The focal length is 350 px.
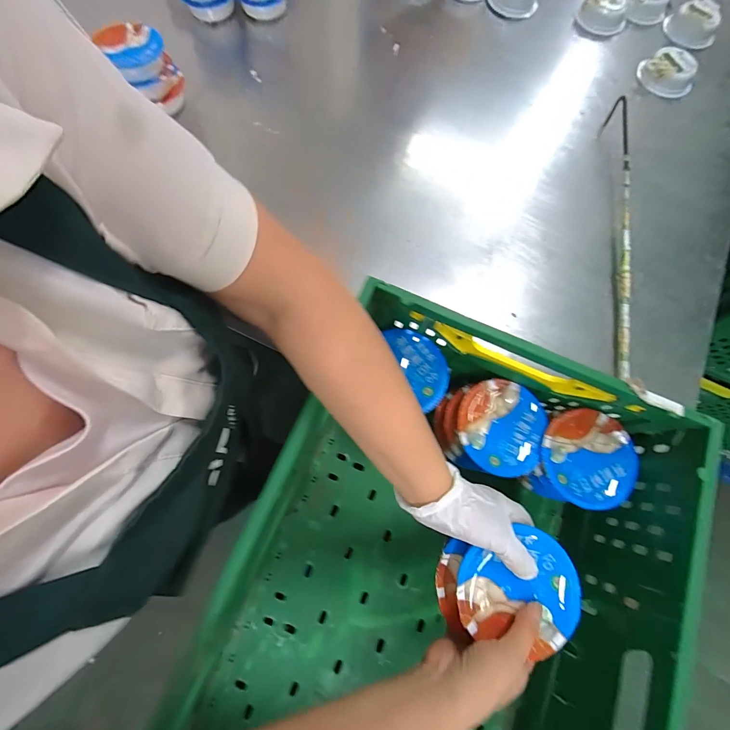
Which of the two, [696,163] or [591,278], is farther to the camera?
[696,163]

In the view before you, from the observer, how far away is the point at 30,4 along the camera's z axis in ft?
0.453

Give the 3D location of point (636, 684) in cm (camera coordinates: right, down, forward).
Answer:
(24.9, 29.2, 32.0)

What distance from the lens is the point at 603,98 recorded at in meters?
0.721

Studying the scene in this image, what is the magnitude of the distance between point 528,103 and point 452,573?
90.5cm

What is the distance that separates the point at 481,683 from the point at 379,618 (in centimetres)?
22.3

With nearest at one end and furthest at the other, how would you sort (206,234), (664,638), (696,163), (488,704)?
(206,234) → (488,704) → (664,638) → (696,163)

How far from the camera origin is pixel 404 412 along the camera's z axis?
0.946ft

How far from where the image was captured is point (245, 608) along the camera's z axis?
1.533 ft

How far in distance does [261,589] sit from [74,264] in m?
0.472

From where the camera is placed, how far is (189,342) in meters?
0.222

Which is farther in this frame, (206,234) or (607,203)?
(607,203)

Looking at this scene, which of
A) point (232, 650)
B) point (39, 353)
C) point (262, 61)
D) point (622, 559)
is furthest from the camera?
point (262, 61)

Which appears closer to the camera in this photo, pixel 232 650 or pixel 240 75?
pixel 232 650

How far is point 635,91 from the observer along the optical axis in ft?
2.438

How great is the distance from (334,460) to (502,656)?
0.302 m

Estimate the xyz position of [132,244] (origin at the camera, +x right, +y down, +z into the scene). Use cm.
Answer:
(-12.2, -6.3, 18.3)

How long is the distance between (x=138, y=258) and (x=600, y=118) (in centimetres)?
89.4

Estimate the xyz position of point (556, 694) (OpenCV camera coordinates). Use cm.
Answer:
(22.3, 38.3, 40.7)

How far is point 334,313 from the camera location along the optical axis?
257mm

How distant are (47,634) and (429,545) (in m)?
0.428

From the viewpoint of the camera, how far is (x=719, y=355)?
762 millimetres

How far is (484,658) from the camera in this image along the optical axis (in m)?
0.297
